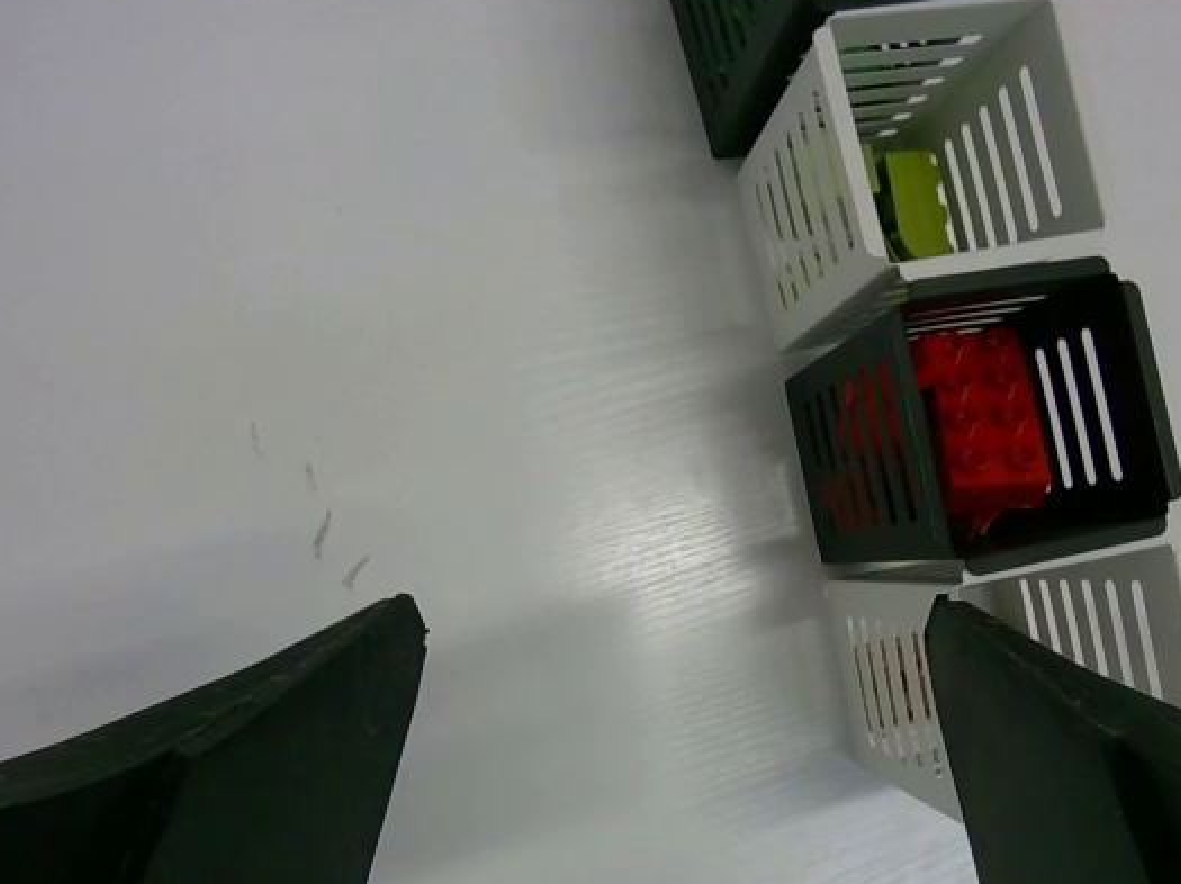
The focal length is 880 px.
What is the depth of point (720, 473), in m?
0.34
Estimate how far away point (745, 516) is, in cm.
34.3
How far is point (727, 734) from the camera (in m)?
0.34
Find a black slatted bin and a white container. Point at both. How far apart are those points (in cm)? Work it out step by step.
Black slatted bin: pixel (885, 498), depth ≈ 27.8 cm
White container: pixel (963, 82), depth ≈ 31.1 cm
Difference in the image plane ≈ 15.2 cm
Depth difference = 31.1 - 27.8 = 3.3 cm
Total distance = sqrt(difference in the image plane^2 + depth difference^2) = sqrt(15.2^2 + 3.3^2) = 15.6 cm
